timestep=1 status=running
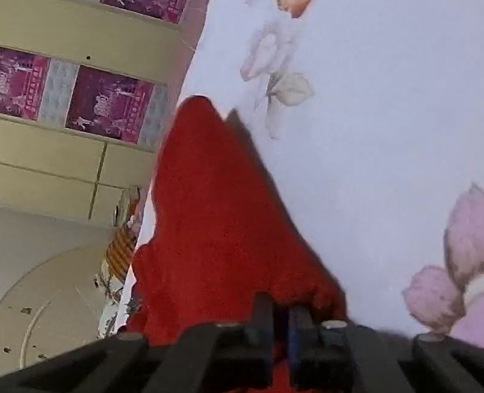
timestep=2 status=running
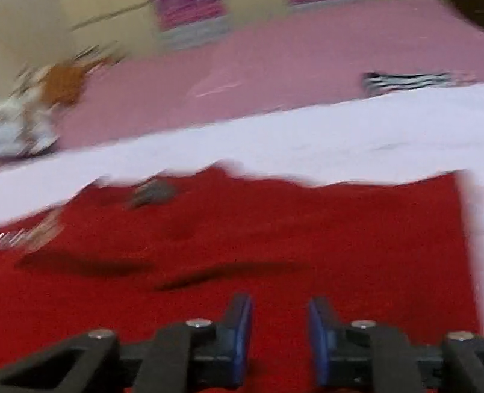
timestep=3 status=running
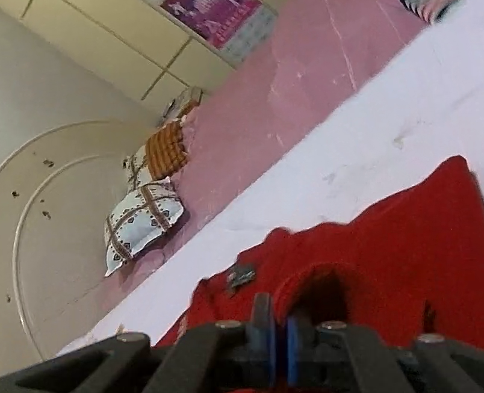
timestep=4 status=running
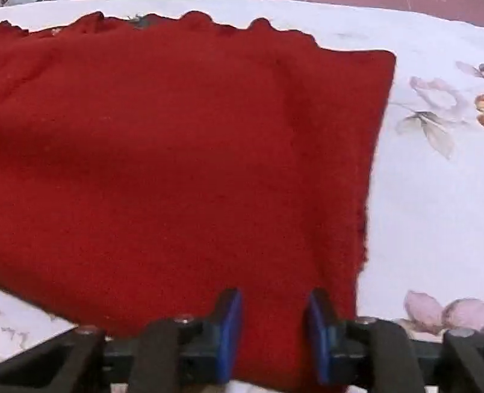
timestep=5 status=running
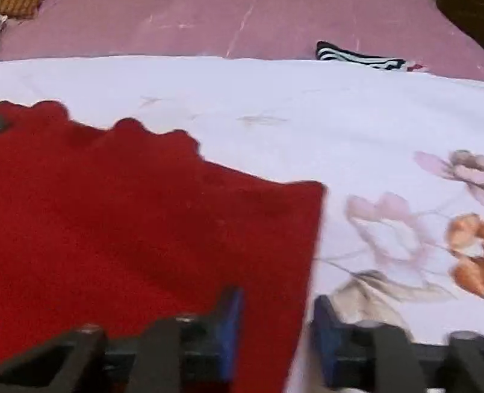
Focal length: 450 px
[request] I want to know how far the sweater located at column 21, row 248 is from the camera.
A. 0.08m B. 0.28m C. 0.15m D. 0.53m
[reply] C. 0.15m
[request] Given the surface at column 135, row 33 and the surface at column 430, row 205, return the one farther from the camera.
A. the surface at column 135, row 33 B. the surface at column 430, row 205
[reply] A. the surface at column 135, row 33
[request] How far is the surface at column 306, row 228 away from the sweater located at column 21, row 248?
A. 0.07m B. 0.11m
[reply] B. 0.11m
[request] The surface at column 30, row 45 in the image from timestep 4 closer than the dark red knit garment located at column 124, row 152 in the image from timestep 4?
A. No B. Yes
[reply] A. No
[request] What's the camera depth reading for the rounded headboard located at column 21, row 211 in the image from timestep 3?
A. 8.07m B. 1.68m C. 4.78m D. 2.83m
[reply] B. 1.68m
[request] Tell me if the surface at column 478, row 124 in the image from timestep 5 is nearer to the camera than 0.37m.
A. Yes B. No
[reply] A. Yes
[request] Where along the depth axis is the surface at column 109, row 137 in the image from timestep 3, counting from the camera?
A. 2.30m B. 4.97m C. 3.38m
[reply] A. 2.30m
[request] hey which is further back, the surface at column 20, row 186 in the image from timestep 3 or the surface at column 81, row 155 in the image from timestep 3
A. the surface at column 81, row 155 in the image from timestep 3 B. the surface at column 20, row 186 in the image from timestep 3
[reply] A. the surface at column 81, row 155 in the image from timestep 3
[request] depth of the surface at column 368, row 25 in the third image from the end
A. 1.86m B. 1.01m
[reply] B. 1.01m
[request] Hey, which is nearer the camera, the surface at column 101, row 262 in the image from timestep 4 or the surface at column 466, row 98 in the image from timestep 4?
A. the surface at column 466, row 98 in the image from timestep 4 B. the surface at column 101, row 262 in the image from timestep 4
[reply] B. the surface at column 101, row 262 in the image from timestep 4
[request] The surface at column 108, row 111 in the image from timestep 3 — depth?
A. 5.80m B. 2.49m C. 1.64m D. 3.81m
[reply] B. 2.49m
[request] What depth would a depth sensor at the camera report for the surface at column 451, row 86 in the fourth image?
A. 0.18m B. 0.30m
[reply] B. 0.30m
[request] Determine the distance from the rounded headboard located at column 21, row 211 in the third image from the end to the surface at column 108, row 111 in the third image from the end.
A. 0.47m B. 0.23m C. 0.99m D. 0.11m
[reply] C. 0.99m
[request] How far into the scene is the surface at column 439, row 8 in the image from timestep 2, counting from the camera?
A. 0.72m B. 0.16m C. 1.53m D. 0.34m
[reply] C. 1.53m
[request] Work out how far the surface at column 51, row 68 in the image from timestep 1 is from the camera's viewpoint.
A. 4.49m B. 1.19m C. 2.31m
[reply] C. 2.31m
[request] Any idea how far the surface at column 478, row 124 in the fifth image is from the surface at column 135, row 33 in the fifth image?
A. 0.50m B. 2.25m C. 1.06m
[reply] C. 1.06m
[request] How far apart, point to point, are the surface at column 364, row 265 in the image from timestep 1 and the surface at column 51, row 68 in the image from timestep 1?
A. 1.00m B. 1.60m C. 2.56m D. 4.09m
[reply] C. 2.56m
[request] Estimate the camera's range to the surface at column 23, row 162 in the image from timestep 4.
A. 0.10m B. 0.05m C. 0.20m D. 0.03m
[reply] C. 0.20m
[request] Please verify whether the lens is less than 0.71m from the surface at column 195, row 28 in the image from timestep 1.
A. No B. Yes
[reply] A. No
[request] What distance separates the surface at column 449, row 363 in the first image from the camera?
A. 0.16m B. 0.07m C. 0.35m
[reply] B. 0.07m
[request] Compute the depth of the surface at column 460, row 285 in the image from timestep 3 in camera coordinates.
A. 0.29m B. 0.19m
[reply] B. 0.19m
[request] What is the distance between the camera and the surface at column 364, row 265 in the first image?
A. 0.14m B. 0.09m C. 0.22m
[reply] A. 0.14m
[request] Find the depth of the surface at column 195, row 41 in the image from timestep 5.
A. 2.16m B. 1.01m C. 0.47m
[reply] B. 1.01m
